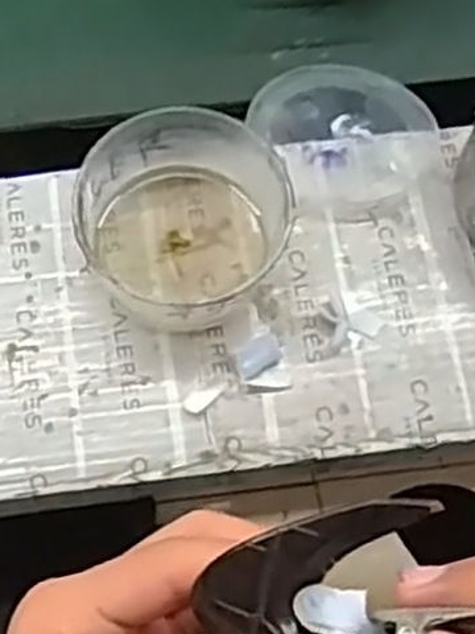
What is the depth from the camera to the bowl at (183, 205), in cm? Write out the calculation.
Edge pixels: (183, 106), (183, 333)
Actual span parallel to the image plane ≈ 12.8 cm
Span in the image = 333 - 106 = 227 px
Focal length ≈ 940 px
Distance = focal length * actual span / span in the image = 940 * 12.8 / 227 = 53.0 cm
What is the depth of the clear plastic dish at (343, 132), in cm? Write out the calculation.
Edge pixels: (289, 71), (395, 201)
Actual span parallel to the image plane ≈ 10.7 cm
Span in the image = sqrt((395 - 289)^2 + (201 - 71)^2) = 168 px
Distance = focal length * actual span / span in the image = 940 * 10.7 / 168 = 59.9 cm
